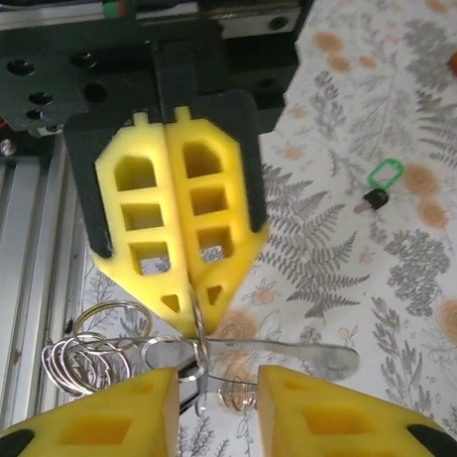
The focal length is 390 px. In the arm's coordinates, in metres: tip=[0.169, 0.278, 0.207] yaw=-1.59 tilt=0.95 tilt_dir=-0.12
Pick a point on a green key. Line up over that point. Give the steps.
Green key: pixel (376, 196)
Where the gripper would land: (181, 426)
Offset right in the image ≈ 0.179 m
Offset up in the image ≈ 0.194 m
Image right, in the arm's axes = (cos(yaw), sin(yaw)) = (cos(-1.59), sin(-1.59)) = (-0.019, -1.000)
Image up, in the arm's axes = (-sin(yaw), cos(yaw)) = (1.000, -0.019)
Move = offset right × image right + offset up × image up = 0.179 × (-0.019, -1.000) + 0.194 × (1.000, -0.019) = (0.191, -0.183) m
New position = tip + move = (0.169, 0.278) + (0.191, -0.183) = (0.360, 0.095) m
Length of the move = √(0.191² + (-0.183)²) = 0.265 m
Lined up already (within 0.02 m)? 0.265 ≥ 0.02, so no
